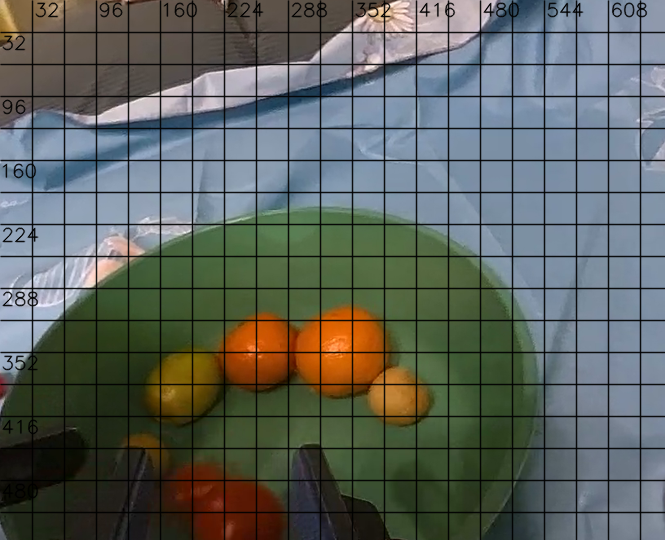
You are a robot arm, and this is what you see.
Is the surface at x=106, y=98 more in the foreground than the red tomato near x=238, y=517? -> no
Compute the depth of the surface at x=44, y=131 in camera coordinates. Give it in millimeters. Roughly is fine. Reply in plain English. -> Around 515 mm.
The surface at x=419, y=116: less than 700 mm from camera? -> yes
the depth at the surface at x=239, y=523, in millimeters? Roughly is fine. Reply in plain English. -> The depth is 148 mm.
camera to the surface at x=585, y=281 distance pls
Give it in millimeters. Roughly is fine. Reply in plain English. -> Roughly 286 mm from the viewpoint.
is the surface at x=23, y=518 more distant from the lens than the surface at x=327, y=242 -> no
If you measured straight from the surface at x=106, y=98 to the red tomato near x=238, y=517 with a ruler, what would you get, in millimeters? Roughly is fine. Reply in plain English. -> I'd say 555 mm.
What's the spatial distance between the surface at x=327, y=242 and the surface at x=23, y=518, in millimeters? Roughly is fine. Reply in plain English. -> Close to 184 mm.
